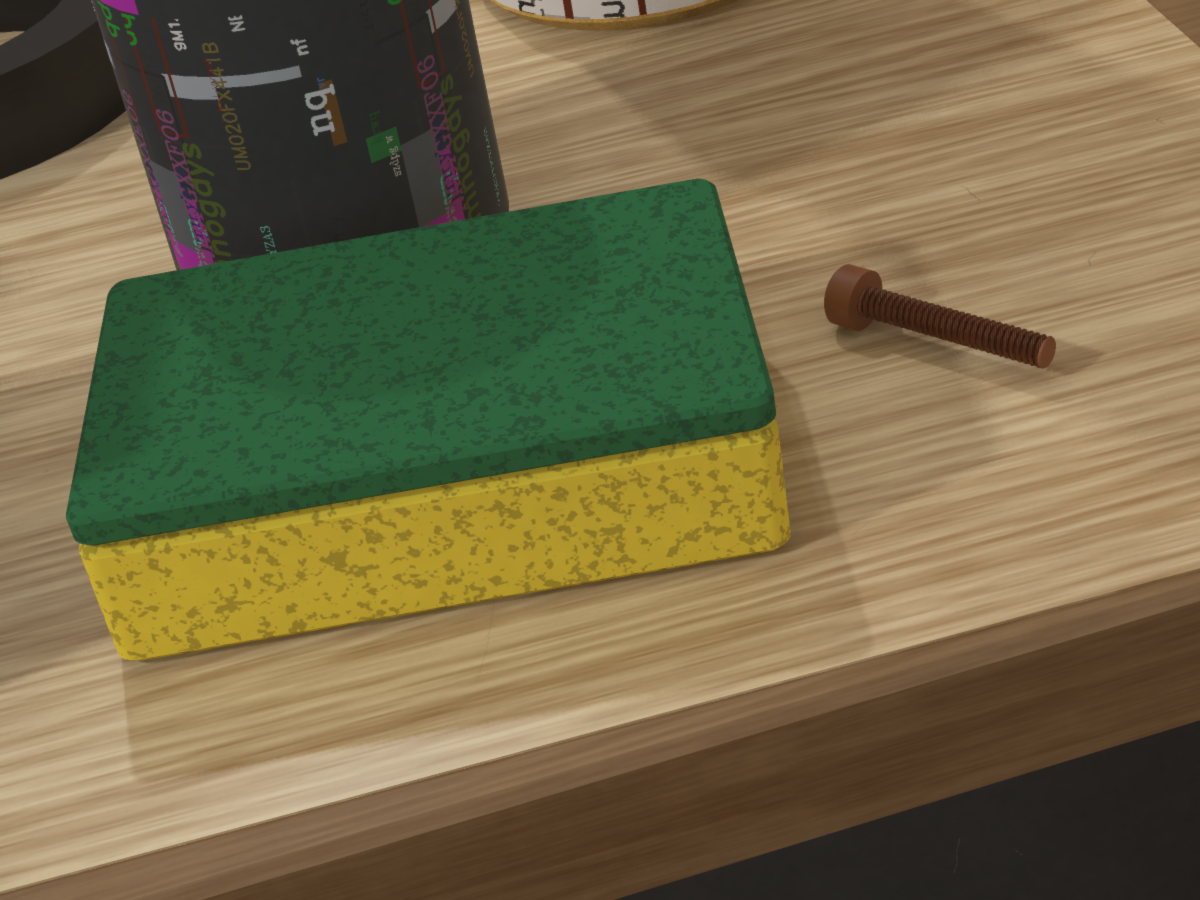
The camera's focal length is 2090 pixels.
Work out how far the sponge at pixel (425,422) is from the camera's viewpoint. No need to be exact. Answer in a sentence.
Along the camera's viewing axis, the sponge at pixel (425,422) is 33 cm out.
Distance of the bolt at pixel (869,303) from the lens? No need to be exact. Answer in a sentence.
The distance from the camera to the bolt at pixel (869,303) is 38 cm.
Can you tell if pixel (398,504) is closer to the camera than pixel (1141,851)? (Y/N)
Y.
